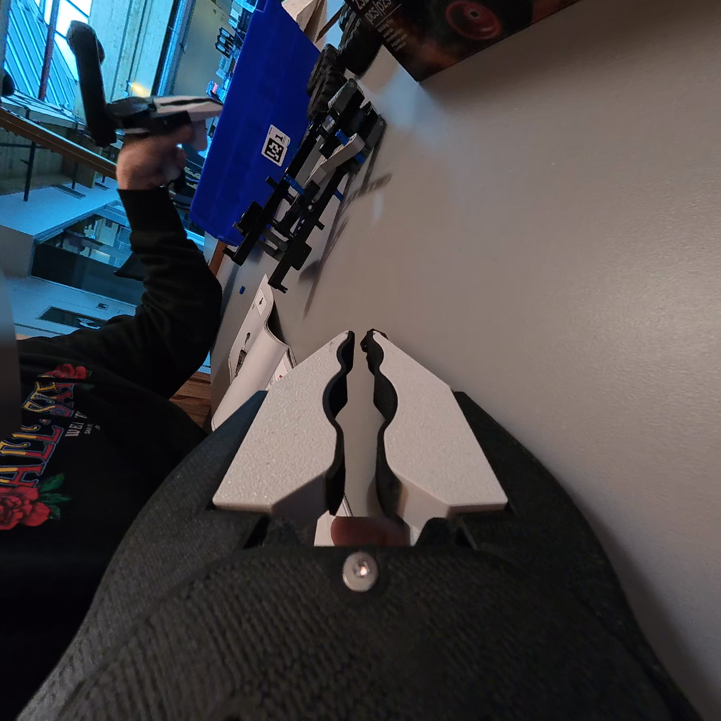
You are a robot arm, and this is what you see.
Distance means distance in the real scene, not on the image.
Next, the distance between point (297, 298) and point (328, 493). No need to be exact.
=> 24cm.
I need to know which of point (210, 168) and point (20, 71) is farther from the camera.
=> Point (20, 71).
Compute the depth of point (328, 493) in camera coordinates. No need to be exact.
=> 7cm.
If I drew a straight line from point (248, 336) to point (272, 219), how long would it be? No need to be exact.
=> 19cm.
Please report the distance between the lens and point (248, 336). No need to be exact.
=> 39cm.
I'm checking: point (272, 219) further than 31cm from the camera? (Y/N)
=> N.
